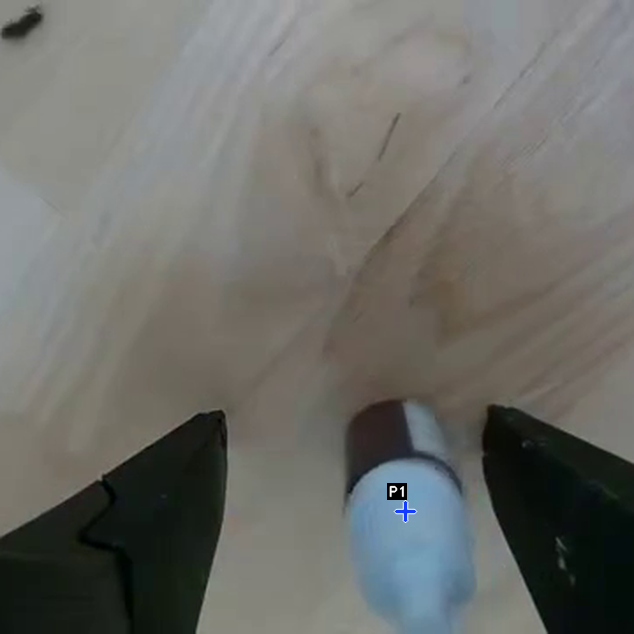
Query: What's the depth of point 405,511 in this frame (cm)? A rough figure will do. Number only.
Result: 8
